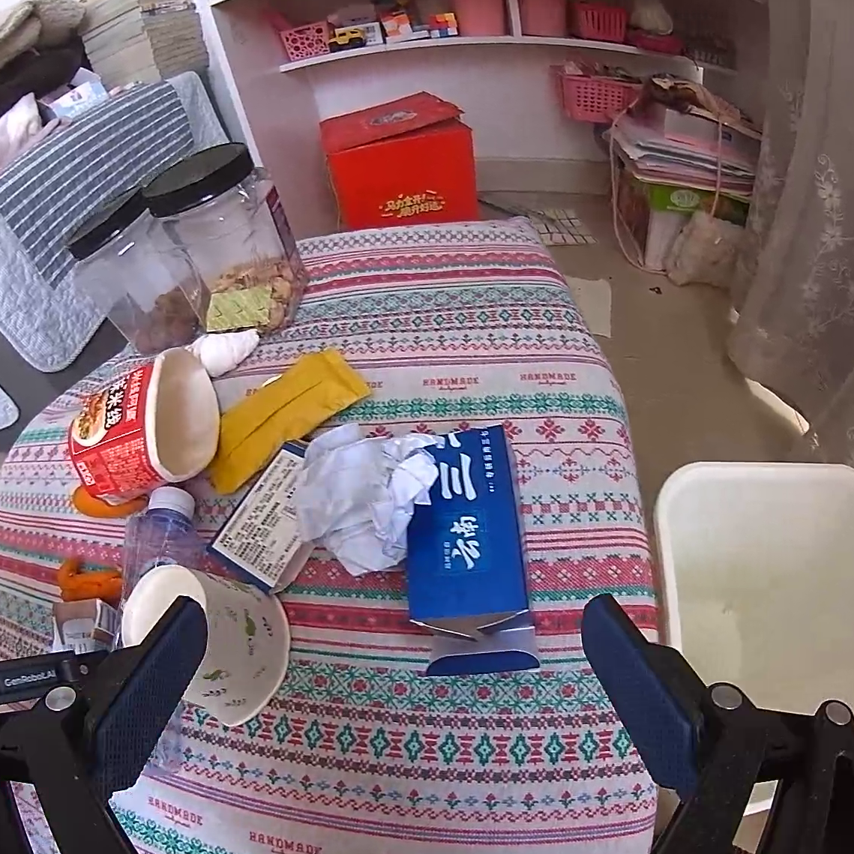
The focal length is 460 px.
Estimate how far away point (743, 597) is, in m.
0.346
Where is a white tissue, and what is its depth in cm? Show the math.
Location: (361, 486)
Edges: (353, 575), (372, 438)
Size in pixels = sqrt((372 - 353)^2 + (575 - 438)^2) = 138 px
Physical size: about 7.4 cm
Distance from the camera = focal length * physical size / size in pixels = 460 * 7.4 / 138 = 24.7 cm
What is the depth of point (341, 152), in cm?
64.0
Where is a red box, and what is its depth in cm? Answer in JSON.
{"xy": [403, 164], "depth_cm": 67.4}
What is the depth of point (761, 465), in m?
0.247
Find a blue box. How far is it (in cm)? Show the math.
Location: (465, 564)
Edges: (407, 559), (522, 545)
Size in pixels = sqrt((522 - 407)^2 + (559 - 545)^2) = 116 px
Physical size: about 5.6 cm
Distance from the camera = focal length * physical size / size in pixels = 460 * 5.6 / 116 = 22.2 cm
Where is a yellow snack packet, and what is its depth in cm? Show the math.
Location: (319, 384)
Edges: (208, 467), (348, 366)
Size in pixels = sqrt((348 - 208)^2 + (467 - 366)^2) = 173 px
Physical size: about 12.8 cm
Distance from the camera = focal length * physical size / size in pixels = 460 * 12.8 / 173 = 34.0 cm
